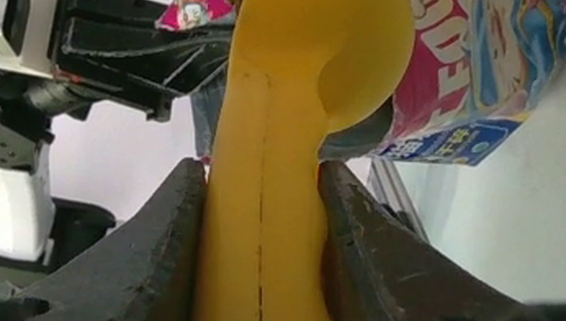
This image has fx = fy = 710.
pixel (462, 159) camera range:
49cm.
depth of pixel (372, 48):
17cm.
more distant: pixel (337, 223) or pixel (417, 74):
Pixel (417, 74).
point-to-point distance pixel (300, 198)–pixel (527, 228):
46cm.
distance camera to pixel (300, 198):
12cm.
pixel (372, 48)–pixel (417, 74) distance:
16cm.
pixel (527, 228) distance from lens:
54cm.
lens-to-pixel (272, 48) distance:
16cm.
